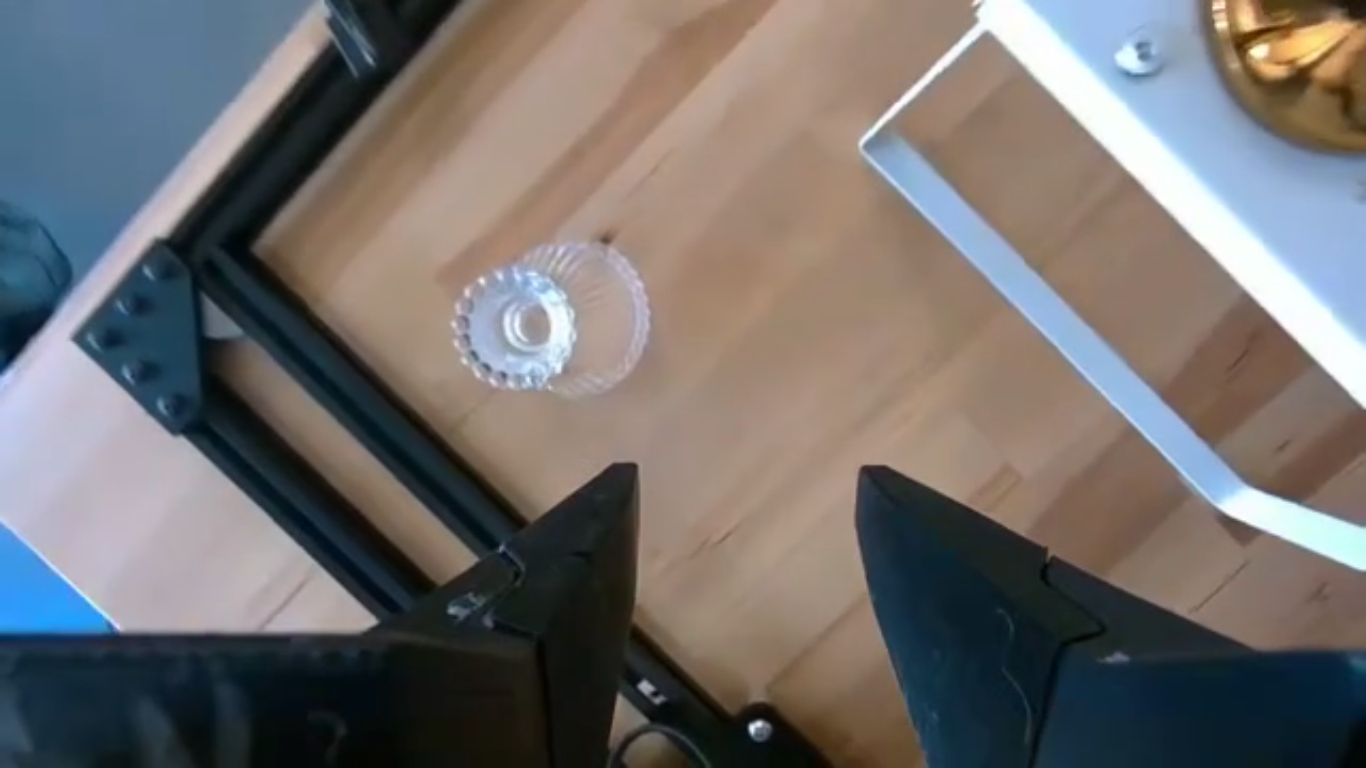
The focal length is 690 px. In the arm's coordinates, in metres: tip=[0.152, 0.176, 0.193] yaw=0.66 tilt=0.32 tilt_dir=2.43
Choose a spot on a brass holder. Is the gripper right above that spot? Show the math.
Brass holder: at (1288, 43)
Where the gripper would land: (742, 417)
Error right in the image ≈ 0.103 m
Error up in the image ≈ 0.085 m
Image right, in the arm's axes = (cos(yaw), sin(yaw)) = (cos(0.66), sin(0.66)) = (0.790, 0.613)
Image up, in the arm's axes = (-sin(yaw), cos(yaw)) = (-0.613, 0.790)
Move = error right × image right + error up × image up = 0.103 × (0.790, 0.613) + 0.085 × (-0.613, 0.790) = (0.029, 0.130) m
Target = tip + move = (0.152, 0.176) + (0.029, 0.130) = (0.181, 0.306) m
Length of the move = √(0.029² + 0.130²) = 0.133 m
Lined up (within 0.02 m)? 0.133 ≥ 0.02, so no
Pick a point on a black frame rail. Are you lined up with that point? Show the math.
Black frame rail: at (139, 338)
Where the gripper would land: (742, 417)
Error right in the image ≈ -0.257 m
Error up in the image ≈ 0.035 m
Image right, in the arm's axes = (cos(yaw), sin(yaw)) = (cos(0.66), sin(0.66)) = (0.790, 0.613)
Image up, in the arm's axes = (-sin(yaw), cos(yaw)) = (-0.613, 0.790)
Move = error right × image right + error up × image up = -0.257 × (0.790, 0.613) + 0.035 × (-0.613, 0.790) = (-0.224, -0.130) m
Target = tip + move = (0.152, 0.176) + (-0.224, -0.130) = (-0.072, 0.046) m
Length of the move = √((-0.224)² + (-0.130)²) = 0.259 m
Lined up (within 0.02 m)? 0.259 ≥ 0.02, so no
